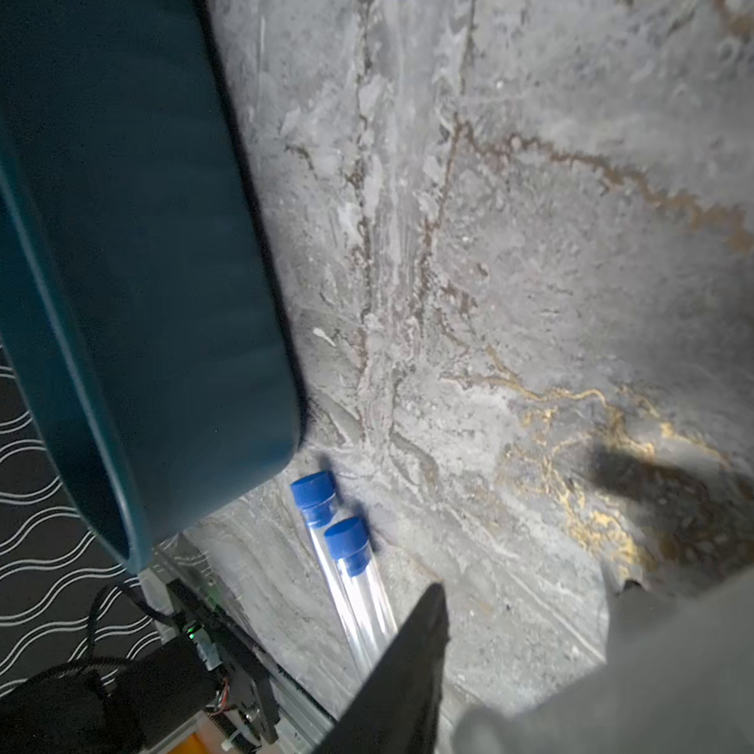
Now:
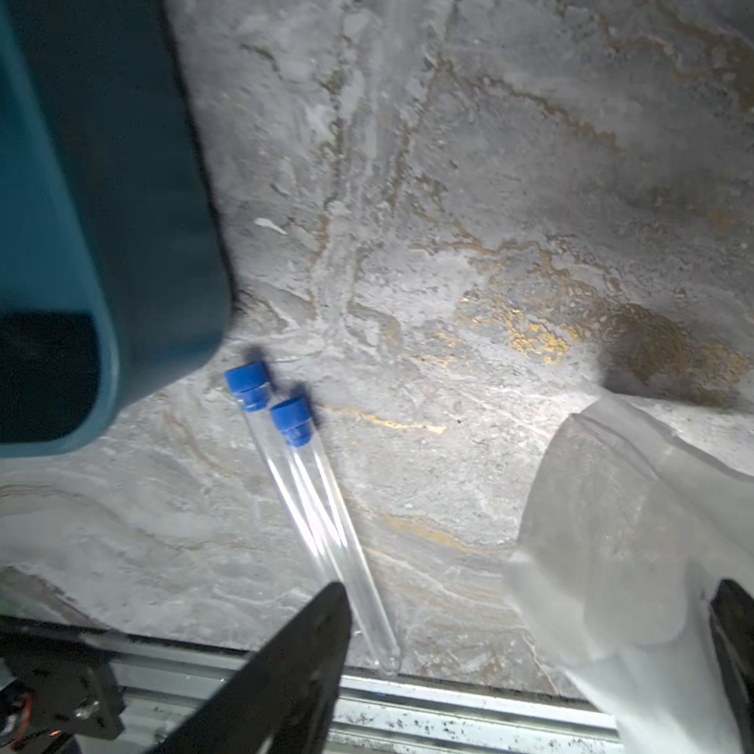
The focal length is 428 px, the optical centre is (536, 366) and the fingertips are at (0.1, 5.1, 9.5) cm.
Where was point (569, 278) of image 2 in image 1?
[657, 457]
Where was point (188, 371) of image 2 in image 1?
[273, 473]
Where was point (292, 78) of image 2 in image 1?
[324, 175]
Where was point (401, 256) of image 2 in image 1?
[433, 386]
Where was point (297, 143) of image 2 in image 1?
[334, 248]
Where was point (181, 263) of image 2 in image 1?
[234, 385]
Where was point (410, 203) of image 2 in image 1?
[437, 320]
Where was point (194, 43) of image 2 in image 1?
[257, 152]
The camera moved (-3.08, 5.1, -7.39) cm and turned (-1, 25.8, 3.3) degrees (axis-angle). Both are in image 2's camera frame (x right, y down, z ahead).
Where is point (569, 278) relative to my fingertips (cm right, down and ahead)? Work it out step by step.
Match in image 1: (657, 457)
Lens distortion: small
With the camera's turn undone = (657, 457) rotated by (1, -25.8, -3.3) degrees = (465, 446)
Shift in y = 446 - 278 = 168 px
Pixels from centre = 446 - 366 = 80 px
Depth = (focal length * move down - pixels from centre * move ahead) / shift = (428 * 5.1 - 80 * (-7.39)) / 168 = (2182.8 - (-591.2)) / 168 = 2774 / 168 = 16.5 cm
Right of the camera ~ 1.3 cm
Down from the camera ~ -3.2 cm
Offset = (right, down, depth) - fingertips = (1.3, -3.2, 16.5) - (0.1, 5.1, 9.5) = (1.2, -8.3, 7.0) cm
If I closed now, would that point be between the fingertips? no
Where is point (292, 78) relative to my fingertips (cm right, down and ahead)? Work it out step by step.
Match in image 1: (324, 175)
Lens distortion: small
With the camera's turn undone = (324, 175) rotated by (1, -25.8, -3.3) degrees = (-40, 98)
Shift in x = -40 - 292 = -332 px
Pixels from centre = -40 - 536 = -576 px
Depth = (focal length * move right - pixels from centre * move ahead) / shift = (428 * (-3.08) - (-576) * (-7.39)) / (-332) = (-1318.24 - 4256.64) / (-332) = -5574.88 / (-332) = 16.8 cm
Right of the camera ~ -9.6 cm
Down from the camera ~ -10.5 cm
Offset = (right, down, depth) - fingertips = (-9.6, -10.5, 16.8) - (0.1, 5.1, 9.5) = (-9.7, -15.6, 7.3) cm
If I closed now, would that point be between the fingertips? no
